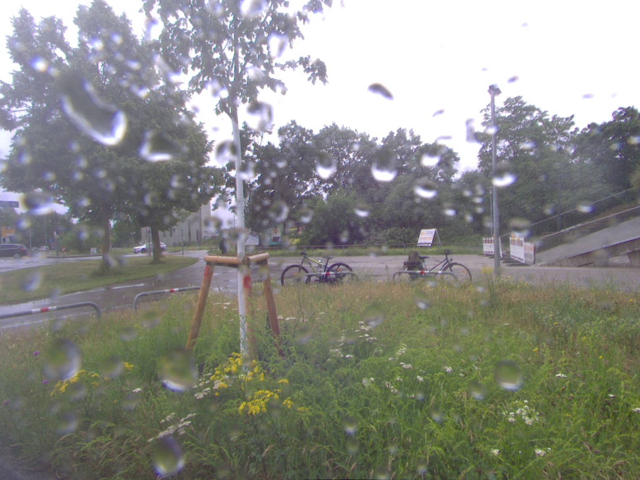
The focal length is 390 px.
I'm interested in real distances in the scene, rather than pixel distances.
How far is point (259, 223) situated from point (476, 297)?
144ft

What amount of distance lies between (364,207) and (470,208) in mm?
12063

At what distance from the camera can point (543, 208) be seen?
36406 millimetres

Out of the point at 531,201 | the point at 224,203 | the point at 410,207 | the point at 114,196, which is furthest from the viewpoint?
the point at 224,203

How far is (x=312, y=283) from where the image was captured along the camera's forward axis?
381 inches

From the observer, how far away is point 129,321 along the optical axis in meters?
6.37

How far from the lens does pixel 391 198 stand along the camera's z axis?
4263 centimetres

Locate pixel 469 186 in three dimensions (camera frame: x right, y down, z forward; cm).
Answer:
(1728, -594, 4426)

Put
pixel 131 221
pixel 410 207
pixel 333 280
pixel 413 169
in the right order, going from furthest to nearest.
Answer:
1. pixel 413 169
2. pixel 410 207
3. pixel 131 221
4. pixel 333 280

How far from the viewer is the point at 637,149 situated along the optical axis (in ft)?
113

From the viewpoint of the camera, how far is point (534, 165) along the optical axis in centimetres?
3685

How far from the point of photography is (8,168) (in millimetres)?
17813

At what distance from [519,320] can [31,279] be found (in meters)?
18.2

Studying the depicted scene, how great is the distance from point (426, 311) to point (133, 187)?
14594 millimetres

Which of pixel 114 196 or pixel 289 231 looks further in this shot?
pixel 289 231

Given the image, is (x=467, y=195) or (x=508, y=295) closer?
(x=508, y=295)

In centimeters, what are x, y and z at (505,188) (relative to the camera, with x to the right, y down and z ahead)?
(1864, -500, 3849)

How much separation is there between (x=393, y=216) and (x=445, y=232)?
5.58 metres

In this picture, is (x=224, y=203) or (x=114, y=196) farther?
(x=224, y=203)

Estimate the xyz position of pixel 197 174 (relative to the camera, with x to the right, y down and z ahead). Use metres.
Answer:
(-8.07, -4.15, 26.72)

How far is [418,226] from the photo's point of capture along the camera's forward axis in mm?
43913

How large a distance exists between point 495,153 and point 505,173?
37.2 m

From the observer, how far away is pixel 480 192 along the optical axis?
135ft
